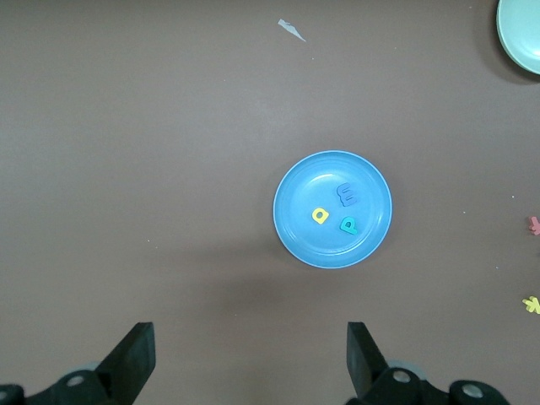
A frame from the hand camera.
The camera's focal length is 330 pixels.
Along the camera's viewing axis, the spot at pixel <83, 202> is 562 millimeters out.
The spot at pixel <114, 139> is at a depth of 550 millimeters.
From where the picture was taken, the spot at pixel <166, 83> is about 541 millimeters away.
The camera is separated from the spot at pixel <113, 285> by 579 millimeters.
